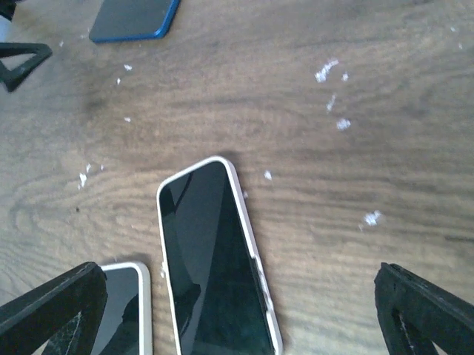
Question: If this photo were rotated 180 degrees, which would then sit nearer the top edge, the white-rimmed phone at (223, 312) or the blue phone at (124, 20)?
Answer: the white-rimmed phone

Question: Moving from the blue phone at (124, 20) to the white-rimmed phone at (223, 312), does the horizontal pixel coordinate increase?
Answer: yes

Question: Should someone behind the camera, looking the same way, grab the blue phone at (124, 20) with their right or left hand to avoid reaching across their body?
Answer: left

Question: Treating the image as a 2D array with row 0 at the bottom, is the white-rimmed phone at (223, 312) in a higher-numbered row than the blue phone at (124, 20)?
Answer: no

